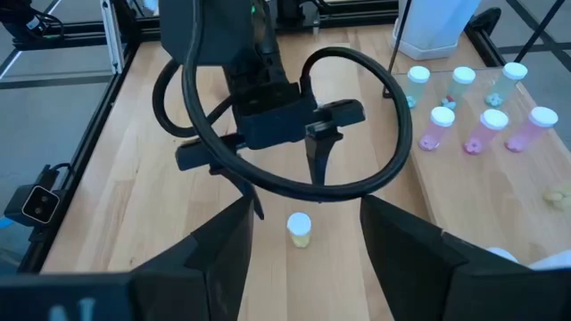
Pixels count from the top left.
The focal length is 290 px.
> Would a sideways shift to the camera's right take the gripper away from or toward the small whitish cylindrical bottle at pixel 514,71?
toward
> From the camera's view, to sweep the pink medicine bottle at pixel 542,119 away from the gripper, do you sweep to the right?
yes
> To separate the pink medicine bottle at pixel 542,119 from the gripper, is it good advice to move the pink medicine bottle at pixel 542,119 toward the camera image's right?
yes
